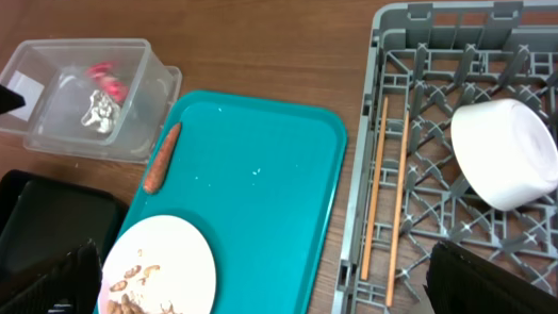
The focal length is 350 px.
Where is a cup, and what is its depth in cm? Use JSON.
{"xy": [504, 144], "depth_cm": 32.6}
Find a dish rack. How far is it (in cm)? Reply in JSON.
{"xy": [461, 64], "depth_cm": 43.7}
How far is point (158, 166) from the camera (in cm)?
54.9
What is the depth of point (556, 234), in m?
0.368
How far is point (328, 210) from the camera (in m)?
0.452
